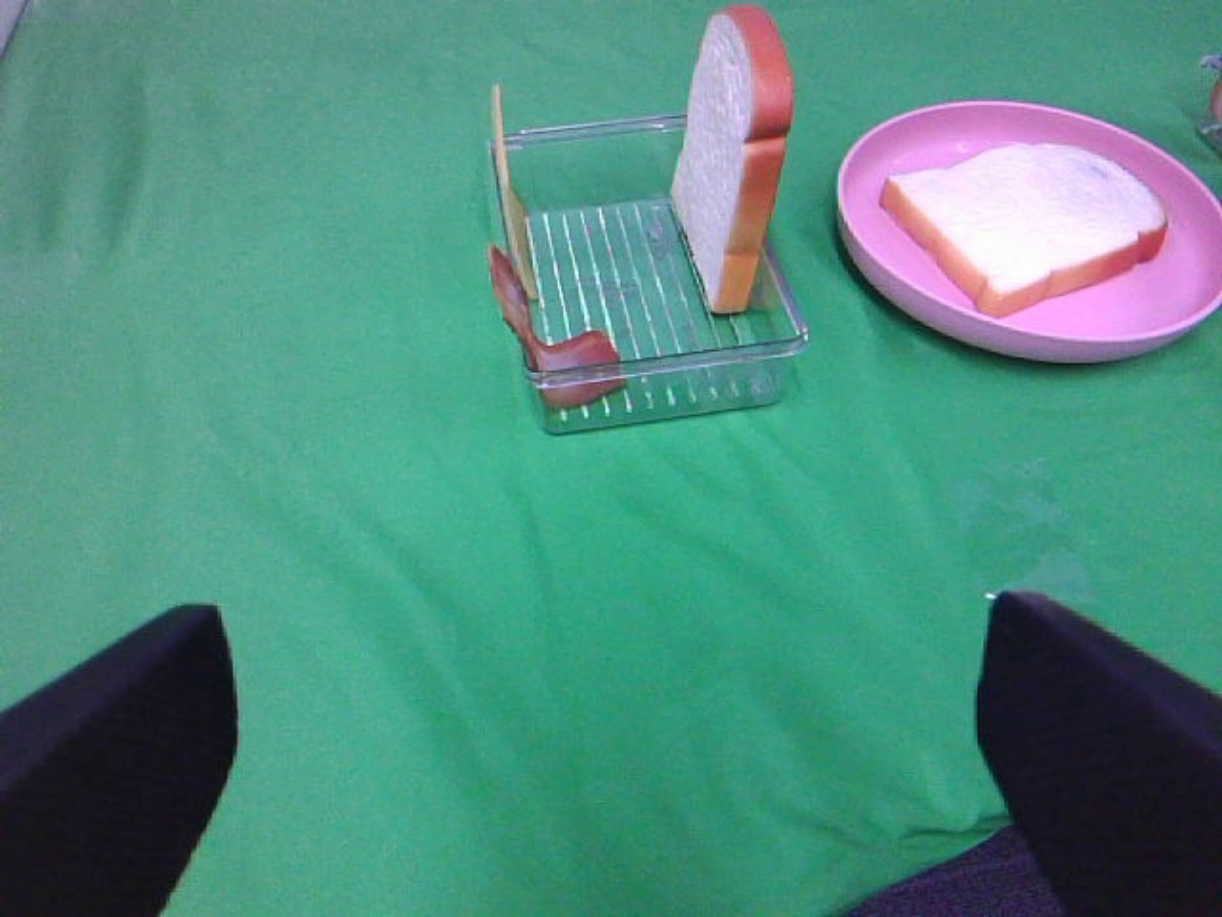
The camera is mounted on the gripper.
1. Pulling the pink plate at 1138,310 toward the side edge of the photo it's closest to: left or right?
right
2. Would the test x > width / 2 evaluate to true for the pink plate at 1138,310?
yes
